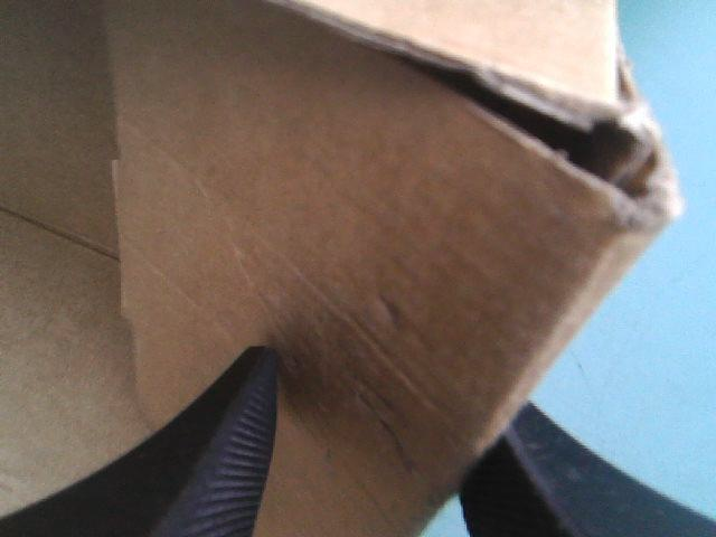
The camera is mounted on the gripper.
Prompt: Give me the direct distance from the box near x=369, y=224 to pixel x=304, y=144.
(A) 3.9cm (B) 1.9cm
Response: (B) 1.9cm

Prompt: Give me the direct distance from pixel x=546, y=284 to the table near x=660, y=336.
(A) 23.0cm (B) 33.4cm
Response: (A) 23.0cm

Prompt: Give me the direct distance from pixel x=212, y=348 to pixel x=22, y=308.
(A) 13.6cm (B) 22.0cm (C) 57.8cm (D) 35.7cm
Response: (A) 13.6cm

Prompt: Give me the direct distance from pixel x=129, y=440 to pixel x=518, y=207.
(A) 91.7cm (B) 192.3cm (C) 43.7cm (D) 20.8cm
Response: (D) 20.8cm

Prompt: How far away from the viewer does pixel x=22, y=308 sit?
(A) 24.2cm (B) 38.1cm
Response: (A) 24.2cm

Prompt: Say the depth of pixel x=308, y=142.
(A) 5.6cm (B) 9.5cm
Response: (B) 9.5cm

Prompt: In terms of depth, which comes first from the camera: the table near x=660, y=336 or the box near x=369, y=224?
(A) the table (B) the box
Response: (B) the box

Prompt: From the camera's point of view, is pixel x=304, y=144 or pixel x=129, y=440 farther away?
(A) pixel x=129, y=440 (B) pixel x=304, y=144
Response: (A) pixel x=129, y=440

